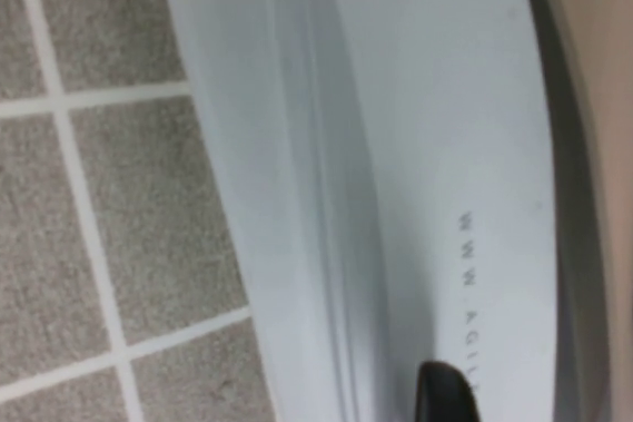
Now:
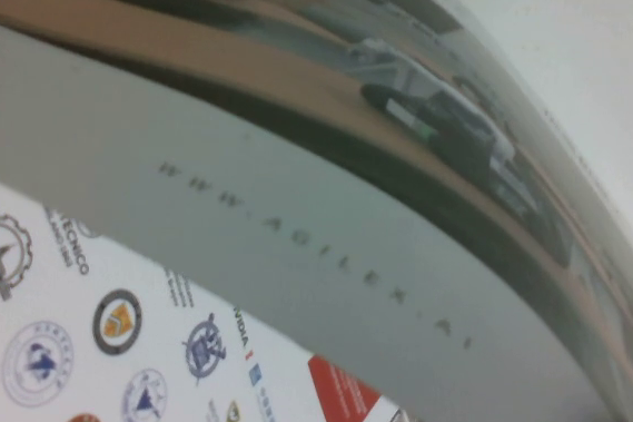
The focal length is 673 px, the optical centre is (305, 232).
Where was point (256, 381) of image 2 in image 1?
out of view
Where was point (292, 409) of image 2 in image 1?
out of view
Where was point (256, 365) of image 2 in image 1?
out of view
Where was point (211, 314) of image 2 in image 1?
out of view
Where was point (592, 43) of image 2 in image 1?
out of view
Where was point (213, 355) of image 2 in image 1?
out of view
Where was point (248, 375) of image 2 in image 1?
out of view
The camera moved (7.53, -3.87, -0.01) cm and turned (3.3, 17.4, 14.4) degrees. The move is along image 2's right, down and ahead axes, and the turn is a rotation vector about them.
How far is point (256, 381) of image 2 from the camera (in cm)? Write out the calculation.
Same point in image 1: out of view, so can't triangulate
Depth ≈ 24.3 cm
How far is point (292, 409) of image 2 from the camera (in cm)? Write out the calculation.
Same point in image 1: out of view, so can't triangulate
Depth ≈ 26.0 cm
